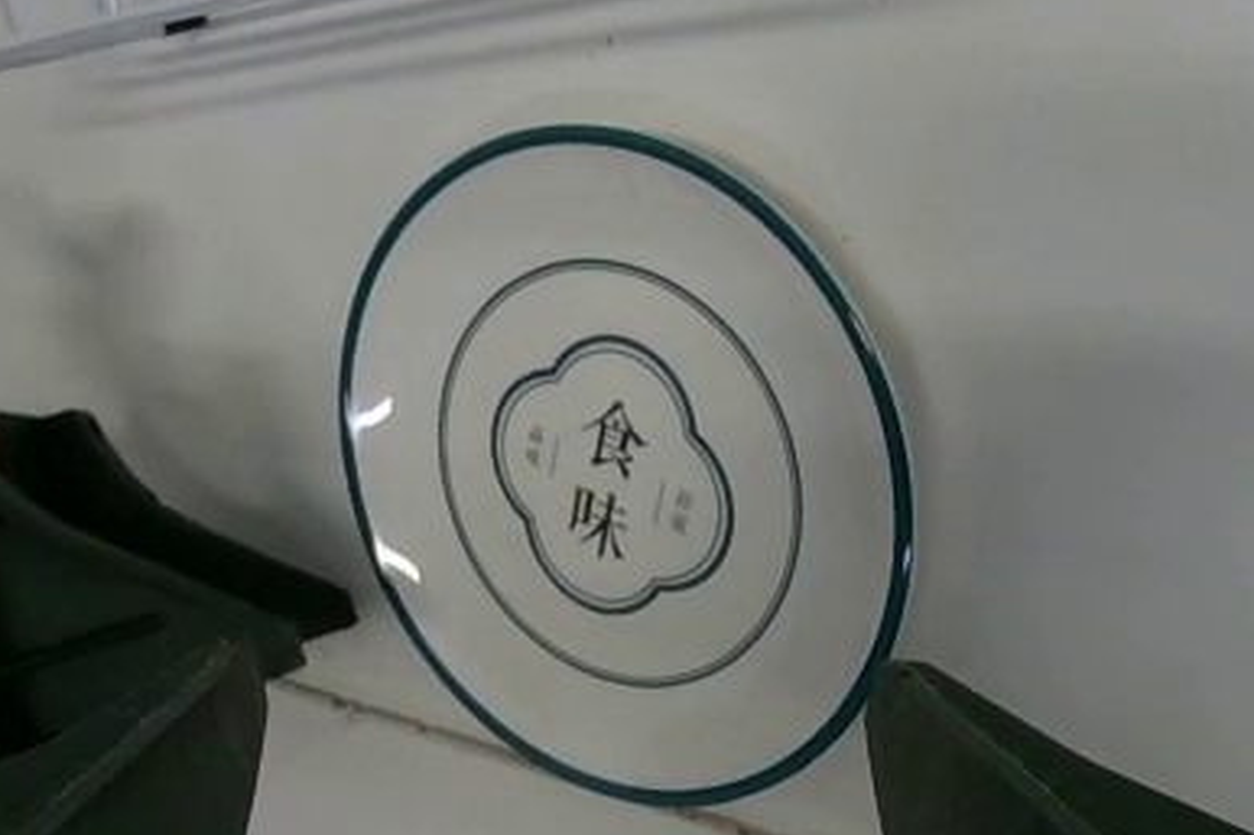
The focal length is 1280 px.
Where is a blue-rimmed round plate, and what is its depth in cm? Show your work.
Pixel: (631, 459)
Edge pixels: (502, 141), (755, 792)
Apparent size = √((755 - 502)² + (792 - 141)²) = 698 px
Actual size ≈ 18.3 cm
Depth = focal length × actual size / apparent size = 1280 × 18.3 / 698 = 33.6 cm
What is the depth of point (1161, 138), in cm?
24.3
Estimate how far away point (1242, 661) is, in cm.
25.9
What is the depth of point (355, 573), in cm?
41.9
